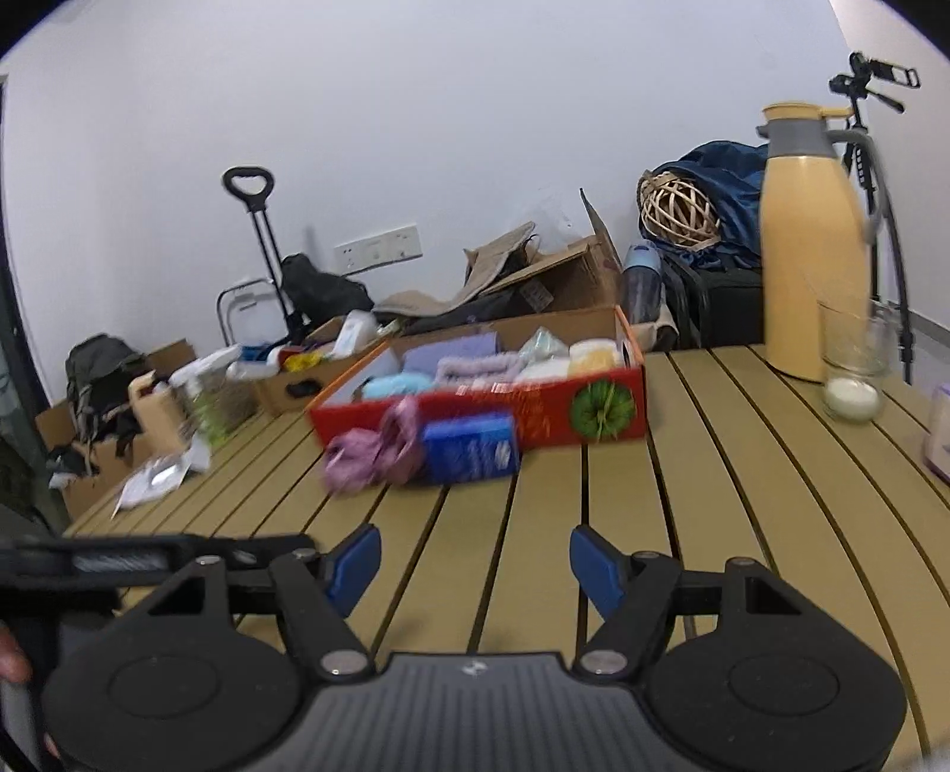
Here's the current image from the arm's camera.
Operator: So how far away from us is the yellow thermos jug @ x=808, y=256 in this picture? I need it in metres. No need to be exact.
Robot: 0.32 metres.
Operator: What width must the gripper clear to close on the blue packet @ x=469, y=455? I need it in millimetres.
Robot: 75 millimetres.
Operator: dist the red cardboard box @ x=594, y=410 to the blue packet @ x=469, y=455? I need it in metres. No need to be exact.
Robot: 0.11 metres.
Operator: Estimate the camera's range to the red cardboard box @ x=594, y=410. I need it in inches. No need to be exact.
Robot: 14 inches.
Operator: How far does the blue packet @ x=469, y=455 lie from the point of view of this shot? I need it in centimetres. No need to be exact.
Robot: 35 centimetres.
